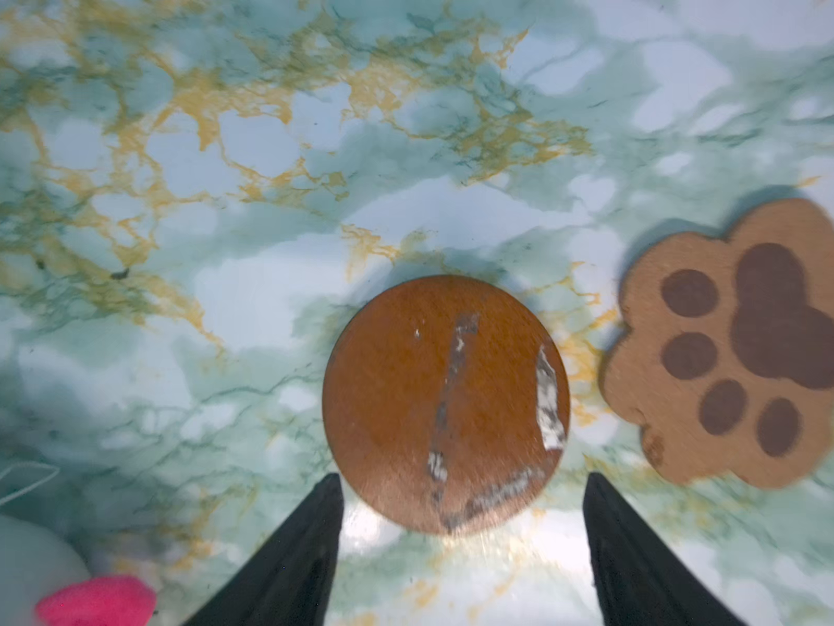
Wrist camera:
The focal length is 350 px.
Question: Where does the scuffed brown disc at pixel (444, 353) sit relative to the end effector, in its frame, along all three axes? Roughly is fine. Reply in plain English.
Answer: 4 mm to the left, 3 mm up and 56 mm forward, gripper frame.

